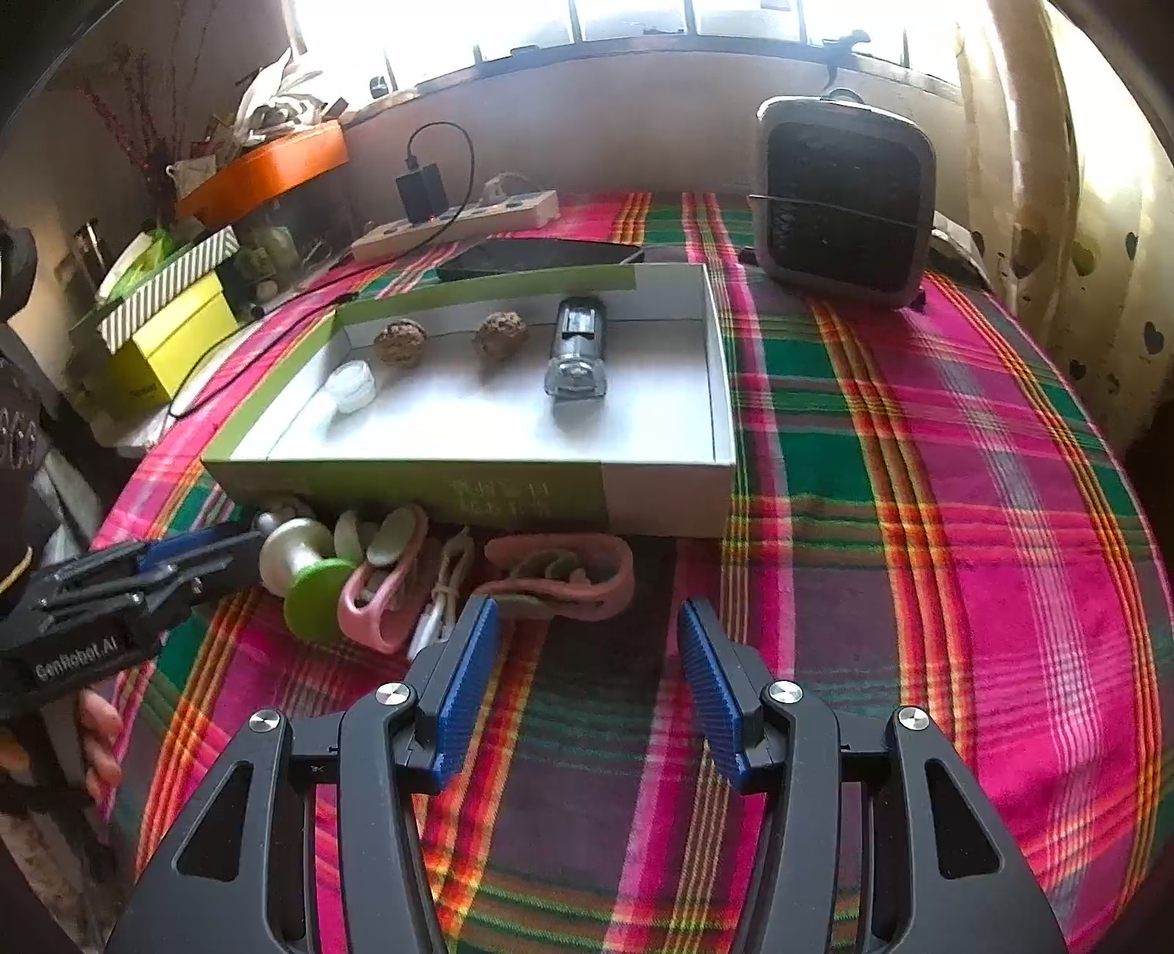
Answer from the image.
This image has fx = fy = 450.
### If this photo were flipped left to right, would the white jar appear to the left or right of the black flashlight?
right

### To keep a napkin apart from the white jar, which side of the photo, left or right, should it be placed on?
right

